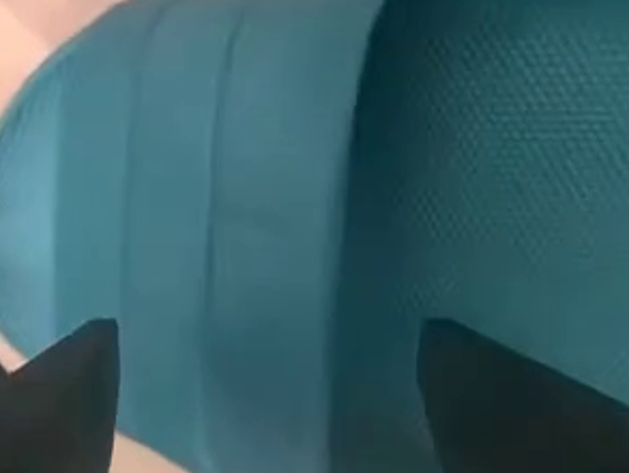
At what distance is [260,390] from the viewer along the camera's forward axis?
4.59 inches

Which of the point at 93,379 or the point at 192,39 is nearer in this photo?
the point at 93,379

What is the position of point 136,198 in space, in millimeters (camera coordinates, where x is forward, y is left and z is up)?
(128, 34, 7)

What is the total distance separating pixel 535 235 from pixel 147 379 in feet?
0.247

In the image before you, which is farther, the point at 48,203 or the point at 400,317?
the point at 48,203

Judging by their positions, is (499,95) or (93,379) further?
(499,95)

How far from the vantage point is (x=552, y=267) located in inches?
4.87

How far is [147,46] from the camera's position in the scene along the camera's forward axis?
0.125m

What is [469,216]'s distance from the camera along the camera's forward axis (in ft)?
0.402

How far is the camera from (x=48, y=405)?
7.1 centimetres

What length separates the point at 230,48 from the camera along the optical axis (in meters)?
0.112

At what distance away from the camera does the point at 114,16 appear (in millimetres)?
138

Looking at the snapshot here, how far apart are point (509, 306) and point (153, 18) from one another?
83 millimetres

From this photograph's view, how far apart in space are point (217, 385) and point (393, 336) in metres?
0.032

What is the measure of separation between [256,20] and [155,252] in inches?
1.78

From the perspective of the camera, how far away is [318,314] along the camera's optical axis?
10.7 centimetres

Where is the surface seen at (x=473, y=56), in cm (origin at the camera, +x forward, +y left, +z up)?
(11.5, -2.5, 2.9)

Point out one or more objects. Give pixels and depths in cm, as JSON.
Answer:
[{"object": "slide", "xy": [393, 198], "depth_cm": 12.0}]
